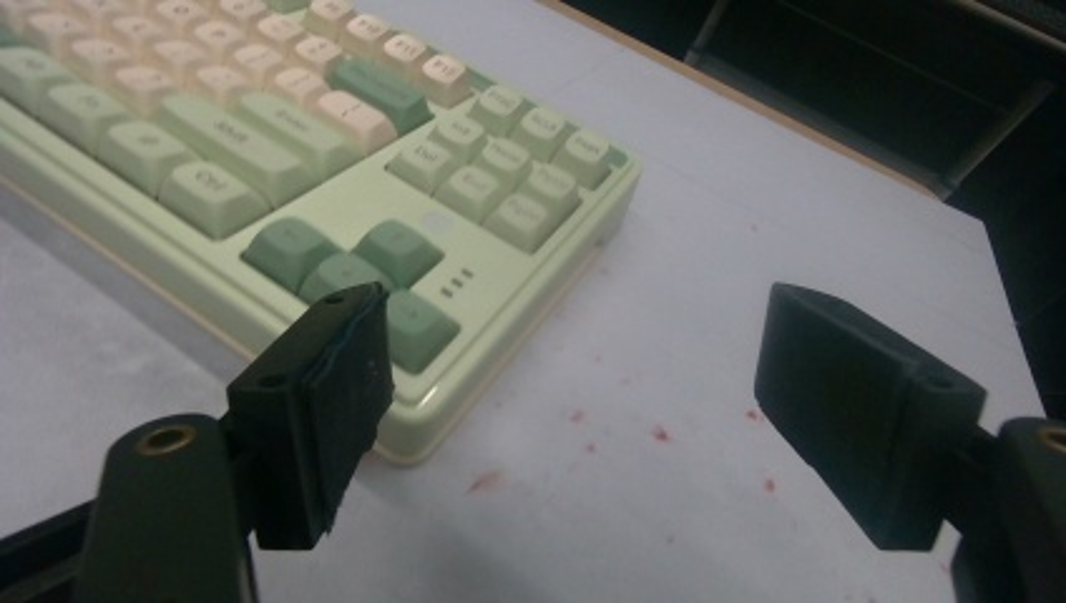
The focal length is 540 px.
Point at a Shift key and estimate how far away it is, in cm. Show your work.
Pixel: (219, 136)
Opposite edges: (169, 98), (300, 192)
Apparent size = √((300 − 169)² + (192 − 98)²) = 161 px
Actual size ≈ 4.9 cm
Depth = focal length × actual size ÷ apparent size = 540 × 4.9 ÷ 161 = 16.4 cm
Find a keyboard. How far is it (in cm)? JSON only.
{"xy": [282, 157], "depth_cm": 15.7}
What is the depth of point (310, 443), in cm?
6.7
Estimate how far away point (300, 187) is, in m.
0.159
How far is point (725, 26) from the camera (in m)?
1.463
